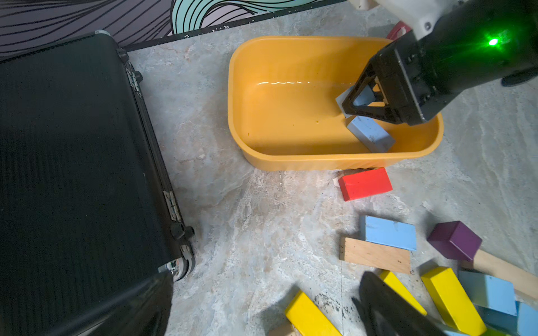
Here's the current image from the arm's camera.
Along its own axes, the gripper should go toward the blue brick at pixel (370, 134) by 0.14 m to the right and 0.01 m up.
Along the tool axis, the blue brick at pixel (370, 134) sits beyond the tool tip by 0.19 m.
